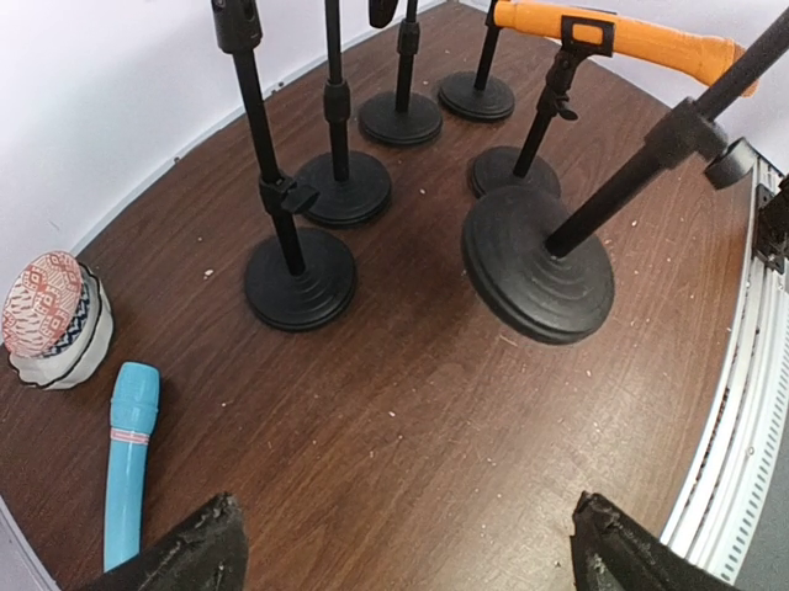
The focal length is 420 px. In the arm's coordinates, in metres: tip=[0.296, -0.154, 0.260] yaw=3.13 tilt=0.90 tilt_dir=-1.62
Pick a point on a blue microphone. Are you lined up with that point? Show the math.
Blue microphone: at (136, 397)
Spot straight below the gripper: (397, 509)
Error right in the image ≈ -0.229 m
Error up in the image ≈ 0.073 m
Image right, in the arm's axes = (cos(yaw), sin(yaw)) = (cos(3.13), sin(3.13)) = (-1.000, 0.012)
Image up, in the arm's axes = (-sin(yaw), cos(yaw)) = (-0.012, -1.000)
Move = error right × image right + error up × image up = -0.229 × (-1.000, 0.012) + 0.073 × (-0.012, -1.000) = (0.228, -0.076) m
Target = tip + move = (0.296, -0.154) + (0.228, -0.076) = (0.524, -0.230) m
Distance to move = √(0.228² + (-0.076)²) = 0.240 m
Lined up (within 0.02 m)? 0.240 ≥ 0.02, so no
